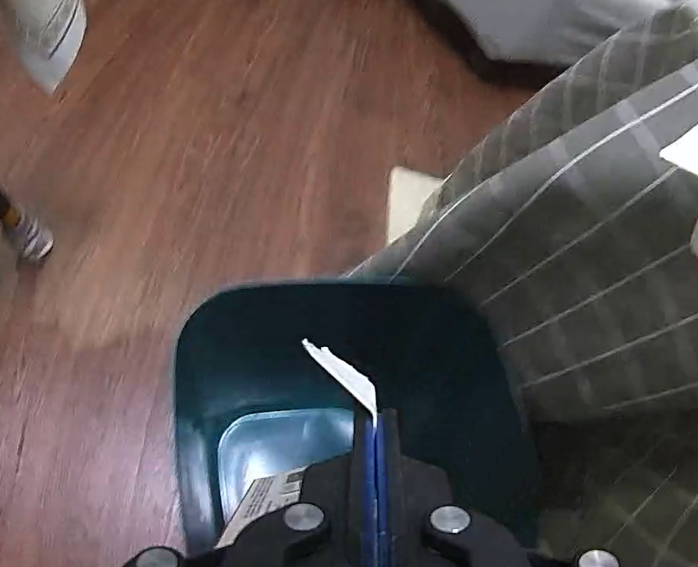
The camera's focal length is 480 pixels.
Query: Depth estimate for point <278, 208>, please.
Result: The camera is 69.3cm from point <278, 208>.
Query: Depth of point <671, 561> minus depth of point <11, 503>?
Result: -21.7cm.
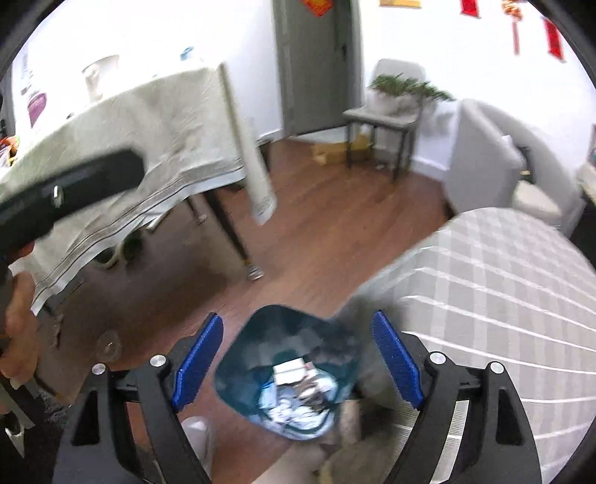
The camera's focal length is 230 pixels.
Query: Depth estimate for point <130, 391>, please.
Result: The camera is 5.3cm from point <130, 391>.
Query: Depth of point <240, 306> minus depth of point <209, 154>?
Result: 33.9cm.
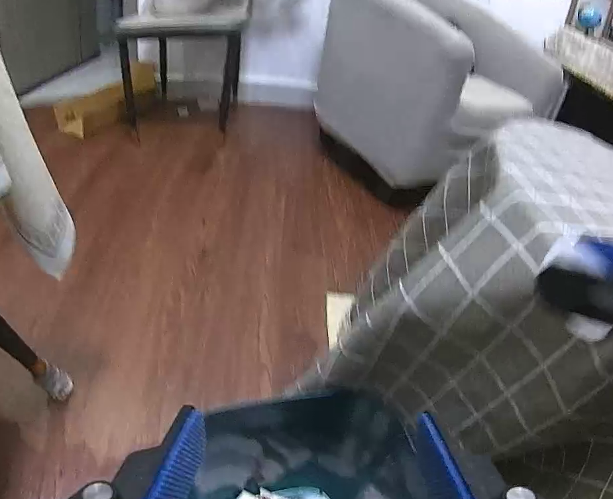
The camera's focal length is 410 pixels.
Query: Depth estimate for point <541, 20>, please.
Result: The camera is 135.2cm from point <541, 20>.
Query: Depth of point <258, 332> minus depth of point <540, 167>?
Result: 48.3cm.
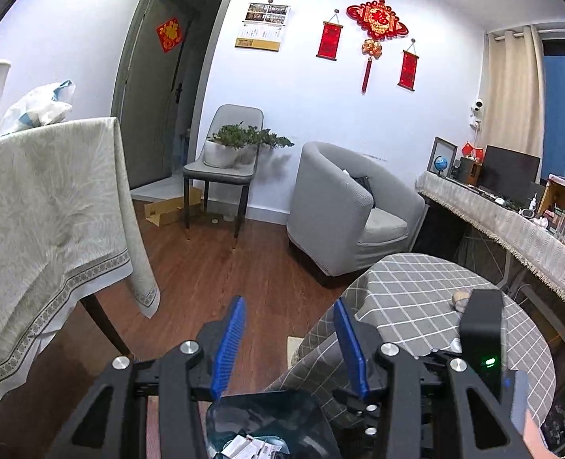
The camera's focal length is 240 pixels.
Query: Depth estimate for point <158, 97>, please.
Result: The camera is 193.7cm from point <158, 97>.
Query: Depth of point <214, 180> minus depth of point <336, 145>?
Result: -36.5cm.
